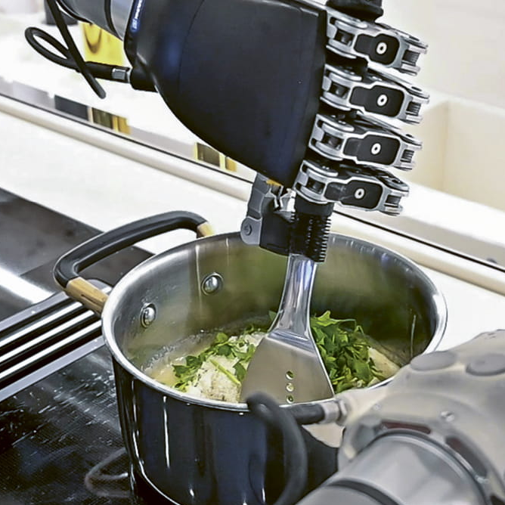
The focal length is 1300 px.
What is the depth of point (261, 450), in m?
0.667
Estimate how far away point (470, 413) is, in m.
0.454
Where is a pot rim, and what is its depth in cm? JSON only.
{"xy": [217, 237], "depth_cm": 79.8}
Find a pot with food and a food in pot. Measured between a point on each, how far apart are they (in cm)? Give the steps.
Pot with food: pixel (215, 342), depth ≈ 81.3 cm
Food in pot: pixel (237, 354), depth ≈ 77.9 cm
Offset in the image plane ≈ 1.6 cm
Depth offset = 81.3 − 77.9 = 3.4 cm
Total distance = √(offset in the image plane² + depth offset²) = √(1.6² + 3.4²) = 3.8 cm
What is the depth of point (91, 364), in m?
0.907
